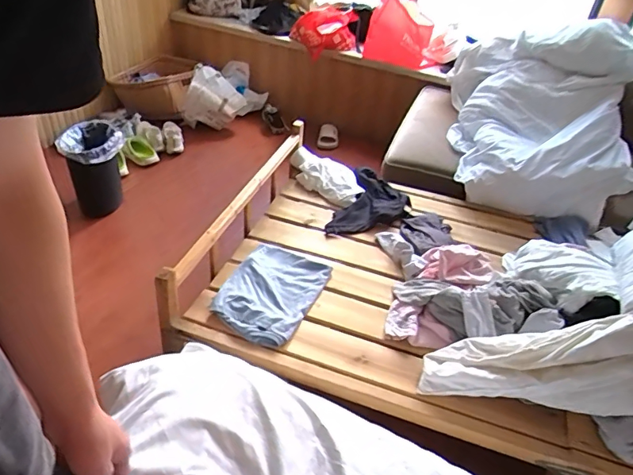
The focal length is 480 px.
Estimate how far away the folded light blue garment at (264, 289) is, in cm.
134.1
